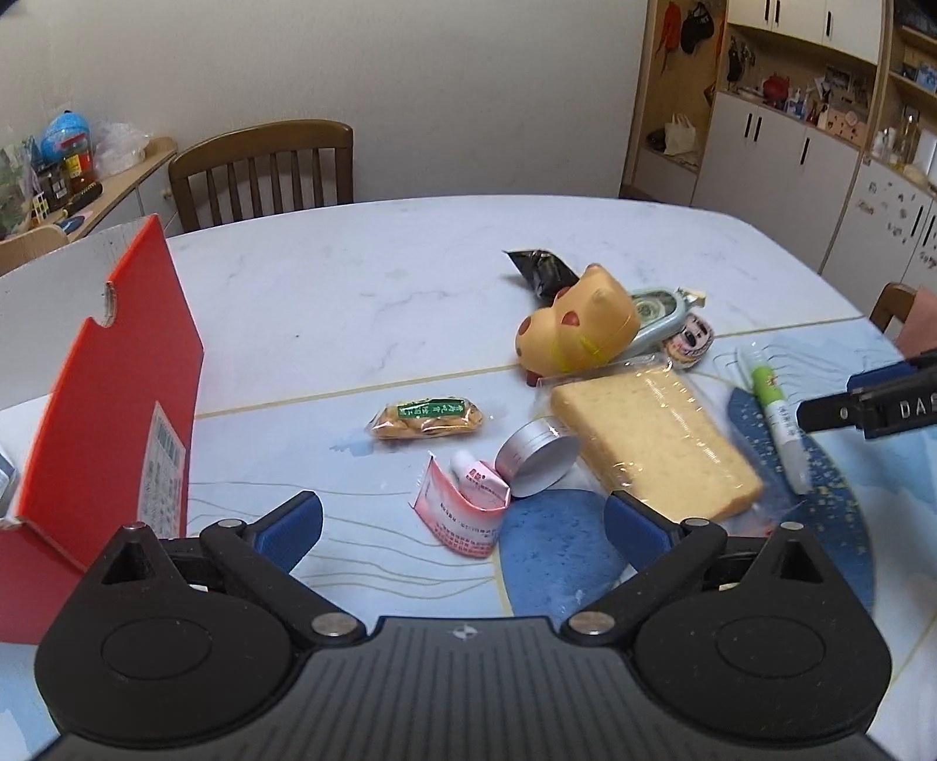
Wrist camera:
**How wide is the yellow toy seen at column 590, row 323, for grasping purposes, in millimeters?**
42 mm, roughly.

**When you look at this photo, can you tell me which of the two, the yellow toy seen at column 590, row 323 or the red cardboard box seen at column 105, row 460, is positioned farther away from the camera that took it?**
The yellow toy is the farther one.

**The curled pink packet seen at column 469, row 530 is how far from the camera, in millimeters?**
The curled pink packet seen at column 469, row 530 sits about 175 mm away.

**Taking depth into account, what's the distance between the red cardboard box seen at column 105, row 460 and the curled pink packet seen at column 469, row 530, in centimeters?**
That's roughly 14.8 cm.

